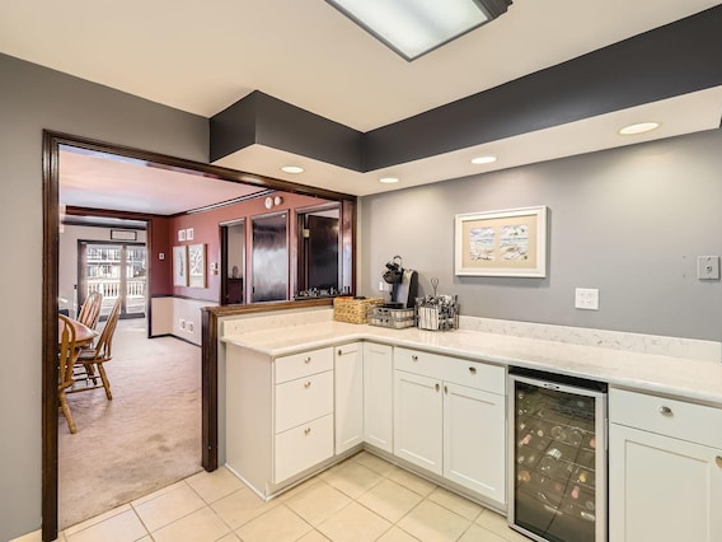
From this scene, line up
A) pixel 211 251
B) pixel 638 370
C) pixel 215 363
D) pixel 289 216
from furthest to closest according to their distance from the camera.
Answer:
pixel 211 251, pixel 289 216, pixel 215 363, pixel 638 370

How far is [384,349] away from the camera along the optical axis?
2435 mm

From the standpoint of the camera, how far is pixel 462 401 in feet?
6.66

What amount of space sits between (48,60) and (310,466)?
2.61 meters

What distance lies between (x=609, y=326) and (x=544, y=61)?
1.49 m

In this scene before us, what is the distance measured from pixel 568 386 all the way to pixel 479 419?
0.53 meters

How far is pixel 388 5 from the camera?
1282mm

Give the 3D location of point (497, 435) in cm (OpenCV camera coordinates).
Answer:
(74, 89, 190)

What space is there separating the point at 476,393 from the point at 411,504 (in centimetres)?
76

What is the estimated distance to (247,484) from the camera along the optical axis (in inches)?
89.7

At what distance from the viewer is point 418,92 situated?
80.1 inches

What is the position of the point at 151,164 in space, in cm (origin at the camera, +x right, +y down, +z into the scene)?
(-128, -65, 220)

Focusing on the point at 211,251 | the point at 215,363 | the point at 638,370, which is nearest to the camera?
the point at 638,370

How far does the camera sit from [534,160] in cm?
229

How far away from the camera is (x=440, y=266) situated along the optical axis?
2834 millimetres

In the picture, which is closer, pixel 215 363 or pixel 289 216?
pixel 215 363

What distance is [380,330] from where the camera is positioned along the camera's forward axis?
2.68 meters

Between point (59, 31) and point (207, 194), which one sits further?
point (207, 194)

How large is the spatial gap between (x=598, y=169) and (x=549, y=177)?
0.27 metres

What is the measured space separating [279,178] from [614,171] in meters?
2.25

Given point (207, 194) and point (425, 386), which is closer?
point (425, 386)

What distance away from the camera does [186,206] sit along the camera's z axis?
5.98m

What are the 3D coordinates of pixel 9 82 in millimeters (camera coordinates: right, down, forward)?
(-1675, -900, 1724)
